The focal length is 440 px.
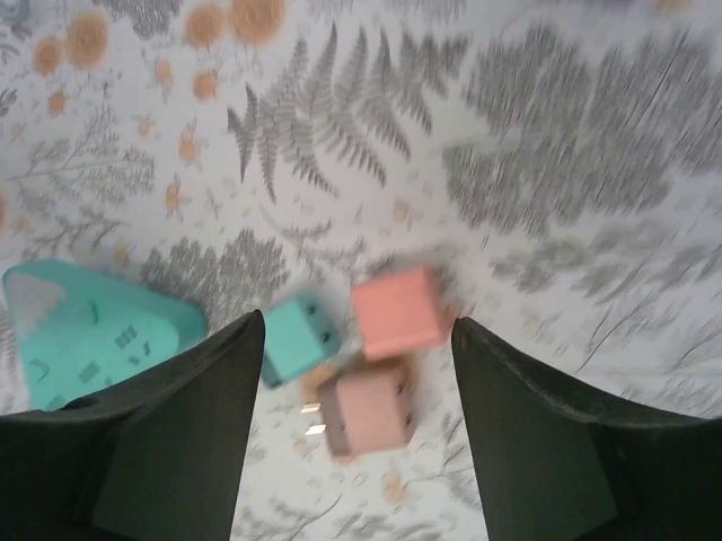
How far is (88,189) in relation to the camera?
1.094 ft

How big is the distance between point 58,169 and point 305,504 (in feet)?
1.019

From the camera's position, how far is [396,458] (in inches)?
10.19

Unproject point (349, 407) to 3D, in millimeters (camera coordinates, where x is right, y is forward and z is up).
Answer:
(-8, 239, -75)

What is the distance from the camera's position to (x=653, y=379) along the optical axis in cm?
21.4

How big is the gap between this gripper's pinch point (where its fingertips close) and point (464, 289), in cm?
10.9

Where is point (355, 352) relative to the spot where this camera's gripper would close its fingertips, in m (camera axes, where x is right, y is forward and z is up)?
(-0.003, 0.115, -0.031)

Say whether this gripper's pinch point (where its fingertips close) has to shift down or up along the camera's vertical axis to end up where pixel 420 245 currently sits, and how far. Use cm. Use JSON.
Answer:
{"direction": "up", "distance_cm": 3.2}

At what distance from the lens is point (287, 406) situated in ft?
0.926

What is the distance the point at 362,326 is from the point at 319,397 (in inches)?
1.89

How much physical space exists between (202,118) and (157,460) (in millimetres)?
270

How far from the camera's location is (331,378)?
10.65 inches

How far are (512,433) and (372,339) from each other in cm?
14.4

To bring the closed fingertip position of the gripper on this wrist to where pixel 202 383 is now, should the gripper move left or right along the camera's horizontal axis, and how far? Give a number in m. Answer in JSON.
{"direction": "left", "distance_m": 0.032}

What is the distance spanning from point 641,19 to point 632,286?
0.128 metres

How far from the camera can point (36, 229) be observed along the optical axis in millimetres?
354

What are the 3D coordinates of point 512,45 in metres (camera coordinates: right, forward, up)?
(0.078, 0.230, 0.117)

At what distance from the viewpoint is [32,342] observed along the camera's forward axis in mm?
298

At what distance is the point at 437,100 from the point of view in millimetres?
244

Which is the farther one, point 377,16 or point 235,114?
point 235,114

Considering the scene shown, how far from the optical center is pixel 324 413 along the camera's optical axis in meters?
0.243

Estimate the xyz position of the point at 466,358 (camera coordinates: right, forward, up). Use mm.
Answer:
(30, 130, -26)

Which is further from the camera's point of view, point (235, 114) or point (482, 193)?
point (235, 114)

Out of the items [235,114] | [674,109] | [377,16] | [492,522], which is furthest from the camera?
[235,114]

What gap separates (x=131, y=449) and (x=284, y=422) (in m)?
0.230

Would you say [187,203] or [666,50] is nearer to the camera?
[666,50]

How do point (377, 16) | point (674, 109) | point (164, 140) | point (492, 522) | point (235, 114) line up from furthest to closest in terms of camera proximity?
point (164, 140), point (235, 114), point (377, 16), point (674, 109), point (492, 522)
